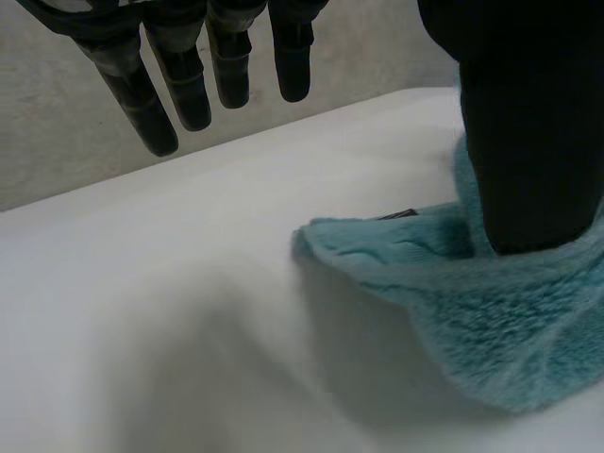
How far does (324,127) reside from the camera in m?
0.725

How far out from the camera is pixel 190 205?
0.487 meters

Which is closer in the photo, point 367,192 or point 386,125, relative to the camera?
point 367,192

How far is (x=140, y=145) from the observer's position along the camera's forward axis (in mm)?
630

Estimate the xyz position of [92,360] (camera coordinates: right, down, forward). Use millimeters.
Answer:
(-154, 96, 269)

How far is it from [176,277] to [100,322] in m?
0.075

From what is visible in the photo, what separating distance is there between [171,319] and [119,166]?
41.3cm

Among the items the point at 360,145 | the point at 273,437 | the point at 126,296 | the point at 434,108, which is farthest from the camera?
the point at 434,108

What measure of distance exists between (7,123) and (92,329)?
407mm

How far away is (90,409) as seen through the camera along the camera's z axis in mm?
234

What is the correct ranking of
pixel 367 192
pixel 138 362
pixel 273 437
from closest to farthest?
1. pixel 273 437
2. pixel 138 362
3. pixel 367 192

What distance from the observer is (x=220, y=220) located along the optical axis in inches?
17.45

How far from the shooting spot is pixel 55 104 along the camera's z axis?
54.5 cm

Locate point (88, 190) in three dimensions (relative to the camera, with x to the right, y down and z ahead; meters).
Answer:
(-0.338, -0.062, 0.580)

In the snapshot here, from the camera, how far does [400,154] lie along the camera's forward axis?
1.853 feet

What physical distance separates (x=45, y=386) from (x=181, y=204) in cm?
28.0

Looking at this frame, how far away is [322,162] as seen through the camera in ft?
1.853

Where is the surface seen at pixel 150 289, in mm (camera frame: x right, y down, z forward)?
(-140, 55, 340)

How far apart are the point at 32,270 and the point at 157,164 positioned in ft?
1.018

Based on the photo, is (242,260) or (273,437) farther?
(242,260)

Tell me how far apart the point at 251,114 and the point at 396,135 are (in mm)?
288

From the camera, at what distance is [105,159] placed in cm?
60.5

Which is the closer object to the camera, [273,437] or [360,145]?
[273,437]
